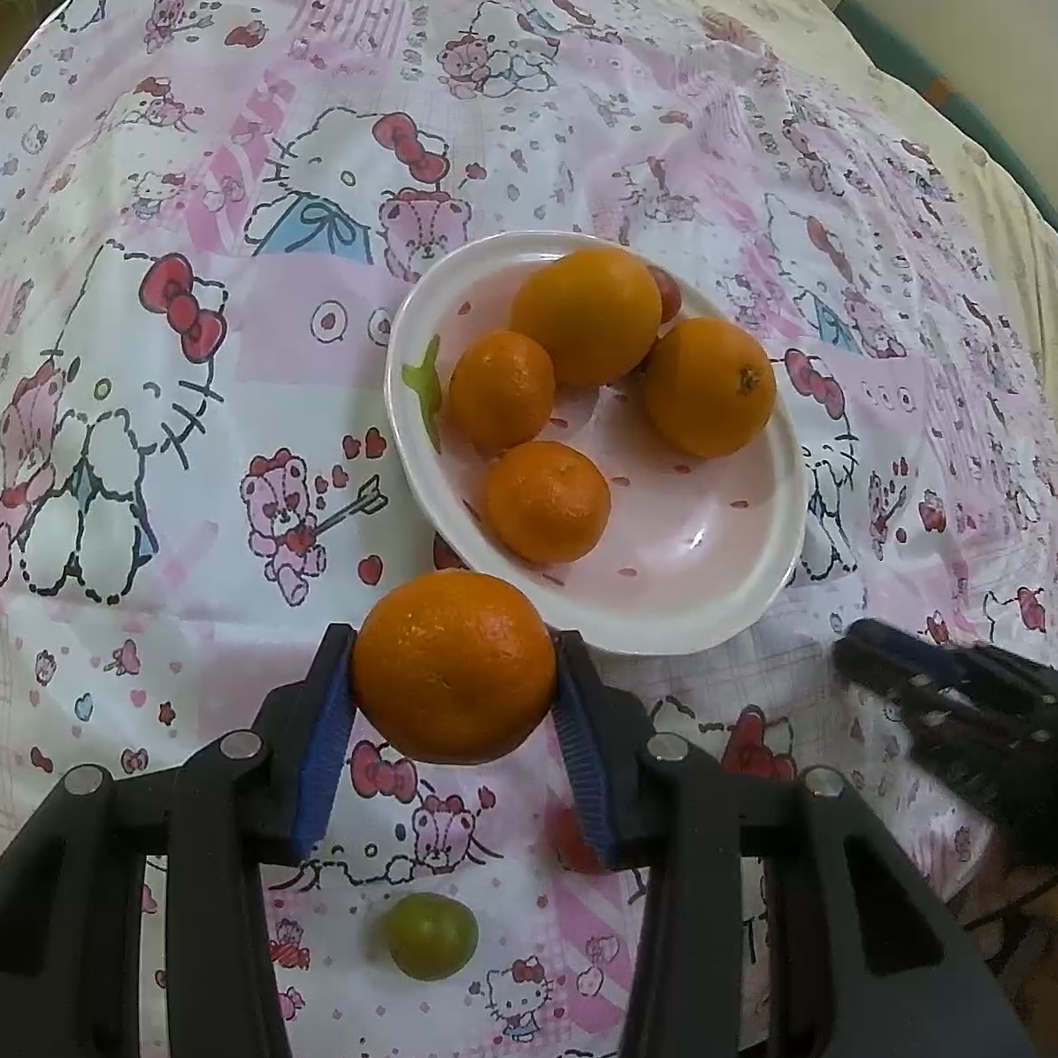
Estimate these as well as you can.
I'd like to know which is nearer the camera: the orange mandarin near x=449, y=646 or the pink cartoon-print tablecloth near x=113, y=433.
orange mandarin

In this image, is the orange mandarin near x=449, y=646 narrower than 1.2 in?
nope

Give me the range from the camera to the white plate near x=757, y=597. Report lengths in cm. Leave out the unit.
19.1

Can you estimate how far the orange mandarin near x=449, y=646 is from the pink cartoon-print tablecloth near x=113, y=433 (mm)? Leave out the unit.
131

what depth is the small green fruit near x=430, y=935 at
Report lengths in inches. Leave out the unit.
5.1

